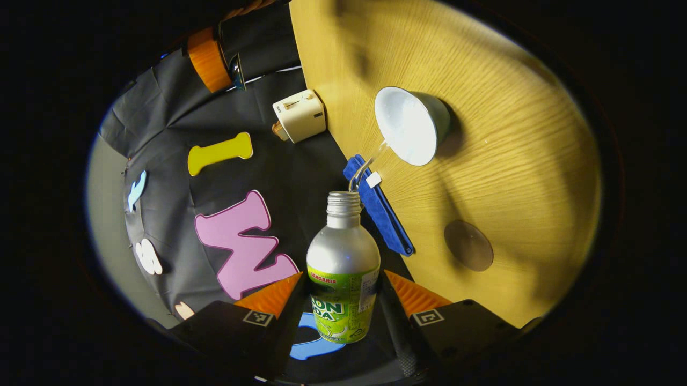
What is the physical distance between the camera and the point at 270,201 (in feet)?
1.796

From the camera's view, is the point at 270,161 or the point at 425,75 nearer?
the point at 425,75

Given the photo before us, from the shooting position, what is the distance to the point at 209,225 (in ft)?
1.548

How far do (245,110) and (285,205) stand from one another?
53.1 cm

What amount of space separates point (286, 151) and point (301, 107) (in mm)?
198

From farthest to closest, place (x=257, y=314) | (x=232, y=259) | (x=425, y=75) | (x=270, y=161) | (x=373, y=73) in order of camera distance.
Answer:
(x=270, y=161), (x=232, y=259), (x=373, y=73), (x=425, y=75), (x=257, y=314)

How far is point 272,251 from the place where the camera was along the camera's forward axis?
480 mm

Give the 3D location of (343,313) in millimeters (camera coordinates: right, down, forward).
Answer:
(0, 102, 103)

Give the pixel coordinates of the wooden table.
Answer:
[510, 161]

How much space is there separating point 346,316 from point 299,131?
0.636 meters

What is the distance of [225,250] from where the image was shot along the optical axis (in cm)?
45.3

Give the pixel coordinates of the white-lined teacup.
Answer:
[410,123]

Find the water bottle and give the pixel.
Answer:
[343,268]

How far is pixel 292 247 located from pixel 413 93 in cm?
53.9

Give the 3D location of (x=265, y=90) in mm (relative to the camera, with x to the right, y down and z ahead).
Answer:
(-340, -525, 562)

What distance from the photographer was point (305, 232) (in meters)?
0.531

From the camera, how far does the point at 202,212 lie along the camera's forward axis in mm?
503

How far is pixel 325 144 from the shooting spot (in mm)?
638

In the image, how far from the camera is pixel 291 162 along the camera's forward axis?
599 millimetres

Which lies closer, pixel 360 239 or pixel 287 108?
pixel 360 239
